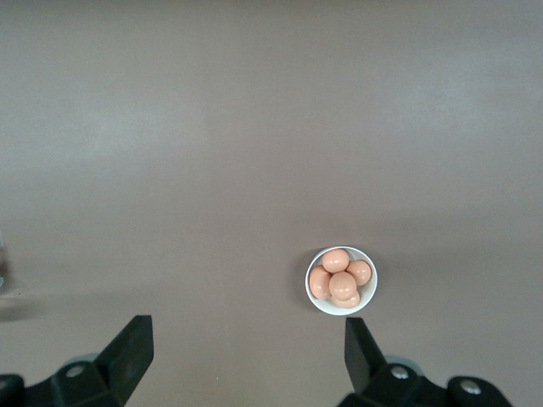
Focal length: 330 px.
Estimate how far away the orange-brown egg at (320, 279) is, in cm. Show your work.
Actual span: about 5.2 cm
Endpoints: (320, 266), (320, 298)
Span in the image = 298 - 266 = 32 px
Distance = focal length * actual span / span in the image = 330 * 5.2 / 32 = 53.6 cm
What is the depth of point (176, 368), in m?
0.605
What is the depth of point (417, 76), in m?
0.541
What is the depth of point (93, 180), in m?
0.558
